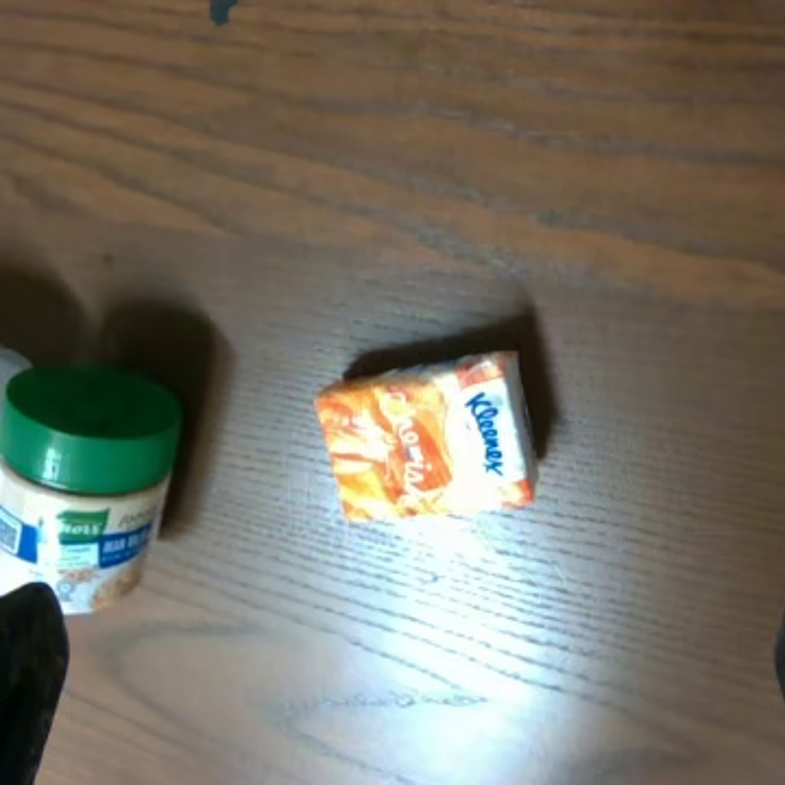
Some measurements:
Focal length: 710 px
fingers to the orange packet forward along the approach axis (cm)	15
the green-lidded jar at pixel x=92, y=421 camera depth (cm)	26
the green-lidded jar left/right from fingers (cm)	left by 12
